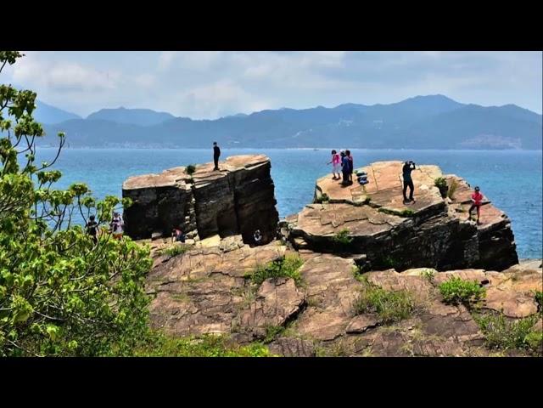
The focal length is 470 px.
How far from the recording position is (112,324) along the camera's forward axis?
10.9m

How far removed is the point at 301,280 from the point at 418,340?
590 cm

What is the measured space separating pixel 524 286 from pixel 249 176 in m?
22.1

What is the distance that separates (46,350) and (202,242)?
1994 centimetres

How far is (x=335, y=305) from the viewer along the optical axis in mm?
16266

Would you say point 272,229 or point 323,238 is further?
point 272,229

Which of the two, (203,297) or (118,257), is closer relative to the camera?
(118,257)

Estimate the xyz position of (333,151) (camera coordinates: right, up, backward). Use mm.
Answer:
(4091, 3423, -30625)

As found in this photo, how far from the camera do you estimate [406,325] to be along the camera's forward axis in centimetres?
1434

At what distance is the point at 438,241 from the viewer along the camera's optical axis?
24.0 meters

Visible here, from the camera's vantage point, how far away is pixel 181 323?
15930 millimetres

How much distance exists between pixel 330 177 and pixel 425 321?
1907 centimetres

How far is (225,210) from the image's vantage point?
111 feet

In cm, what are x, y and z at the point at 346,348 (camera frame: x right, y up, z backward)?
(218, -420, -1355)

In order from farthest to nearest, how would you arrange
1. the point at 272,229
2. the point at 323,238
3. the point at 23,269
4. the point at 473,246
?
the point at 272,229, the point at 473,246, the point at 323,238, the point at 23,269

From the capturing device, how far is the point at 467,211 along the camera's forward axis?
2864 centimetres

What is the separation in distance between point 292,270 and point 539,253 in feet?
142

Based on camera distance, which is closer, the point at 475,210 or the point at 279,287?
the point at 279,287

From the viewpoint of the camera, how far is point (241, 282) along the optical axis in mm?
18609

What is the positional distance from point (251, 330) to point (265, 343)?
92cm

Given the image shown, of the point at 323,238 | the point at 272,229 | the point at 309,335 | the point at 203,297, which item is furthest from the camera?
the point at 272,229

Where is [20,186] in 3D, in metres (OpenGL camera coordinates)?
(-3.98, 0.28, -7.40)

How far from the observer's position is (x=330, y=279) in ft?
60.0
